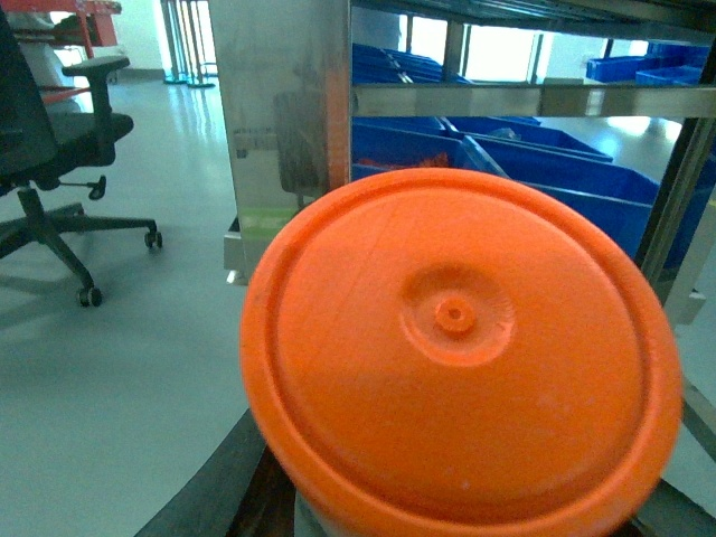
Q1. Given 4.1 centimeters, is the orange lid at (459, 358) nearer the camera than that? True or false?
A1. false

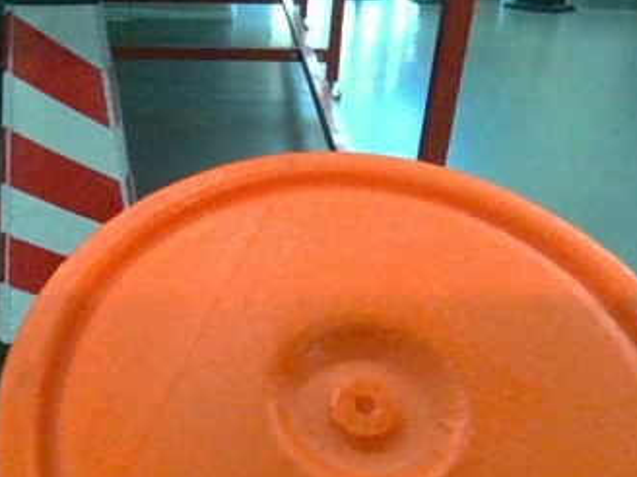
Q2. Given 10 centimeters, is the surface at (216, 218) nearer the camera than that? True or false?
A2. true

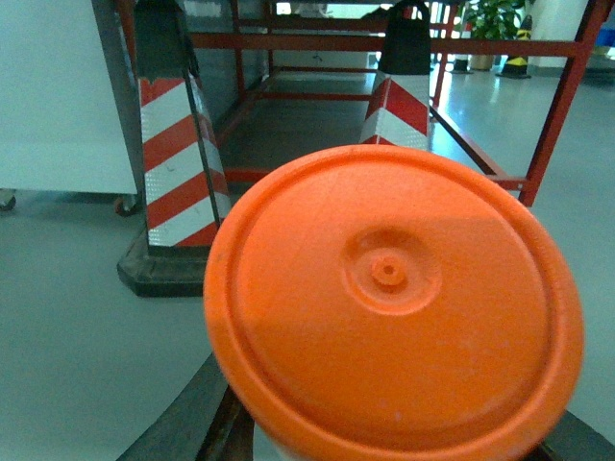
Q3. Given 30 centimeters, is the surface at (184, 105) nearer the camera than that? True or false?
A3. false

